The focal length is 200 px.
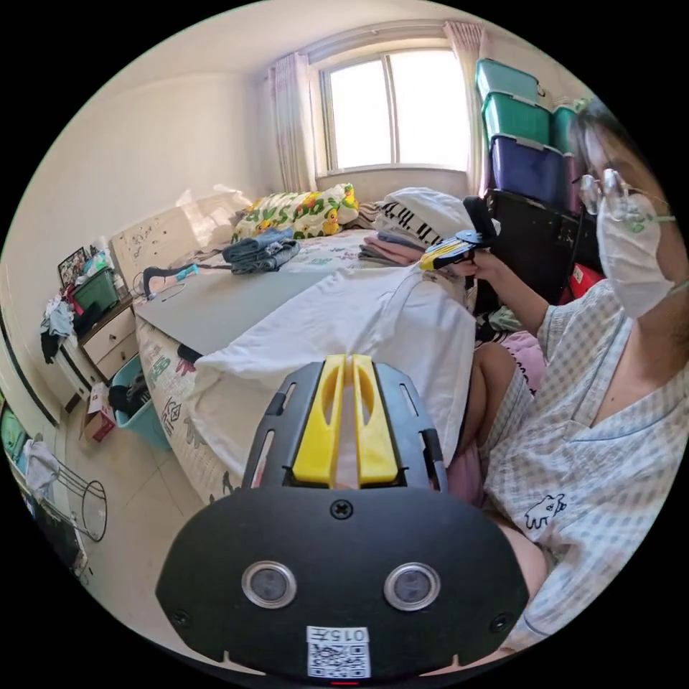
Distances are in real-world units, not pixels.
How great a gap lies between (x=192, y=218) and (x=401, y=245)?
2.716m

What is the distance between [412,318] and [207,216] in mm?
3030

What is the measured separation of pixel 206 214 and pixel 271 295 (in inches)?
101.21

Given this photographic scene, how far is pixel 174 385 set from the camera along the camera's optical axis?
0.398 meters

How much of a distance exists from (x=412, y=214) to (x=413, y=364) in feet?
2.277

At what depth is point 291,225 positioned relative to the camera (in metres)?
1.636

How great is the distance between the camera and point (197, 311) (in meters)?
0.700

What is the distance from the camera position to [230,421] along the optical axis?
0.309 meters

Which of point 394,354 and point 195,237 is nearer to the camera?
point 394,354

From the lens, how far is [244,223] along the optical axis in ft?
5.597

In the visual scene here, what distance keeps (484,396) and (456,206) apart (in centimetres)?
84.4

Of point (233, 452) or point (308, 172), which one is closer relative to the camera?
point (233, 452)

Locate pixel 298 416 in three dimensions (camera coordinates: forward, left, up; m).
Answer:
(0.080, 0.020, -0.027)

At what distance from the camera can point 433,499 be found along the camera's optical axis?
46mm

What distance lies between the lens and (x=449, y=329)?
1.583 feet

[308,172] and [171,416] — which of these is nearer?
[171,416]

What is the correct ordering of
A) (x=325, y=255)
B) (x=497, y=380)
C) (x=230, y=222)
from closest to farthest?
(x=497, y=380), (x=325, y=255), (x=230, y=222)

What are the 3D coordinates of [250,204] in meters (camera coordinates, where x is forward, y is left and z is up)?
(2.360, 1.467, 2.208)

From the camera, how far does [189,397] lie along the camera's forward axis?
356mm

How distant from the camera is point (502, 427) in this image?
54.5cm

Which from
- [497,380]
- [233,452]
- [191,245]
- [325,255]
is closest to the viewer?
[233,452]

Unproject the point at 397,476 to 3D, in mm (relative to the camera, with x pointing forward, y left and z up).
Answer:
(62, -18, -45)

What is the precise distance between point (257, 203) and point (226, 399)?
7.819 feet
